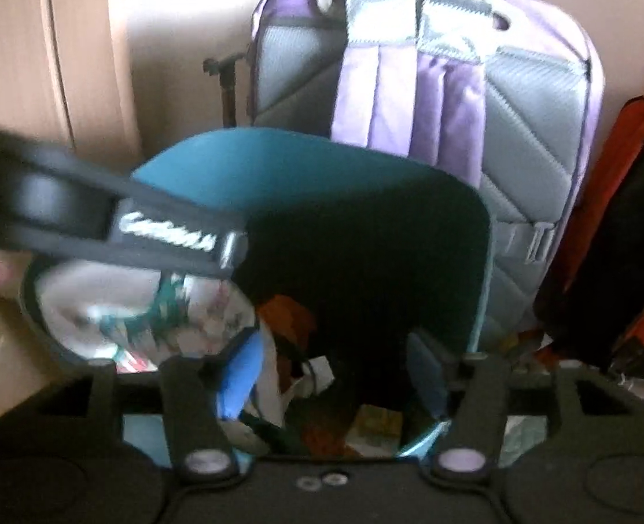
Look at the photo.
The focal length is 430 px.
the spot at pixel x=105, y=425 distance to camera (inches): 2.5
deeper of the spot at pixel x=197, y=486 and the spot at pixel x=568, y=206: spot at pixel x=568, y=206
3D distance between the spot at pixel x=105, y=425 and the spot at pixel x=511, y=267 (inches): 15.3
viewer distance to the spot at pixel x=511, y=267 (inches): 15.1
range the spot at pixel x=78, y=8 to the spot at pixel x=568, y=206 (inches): 27.3
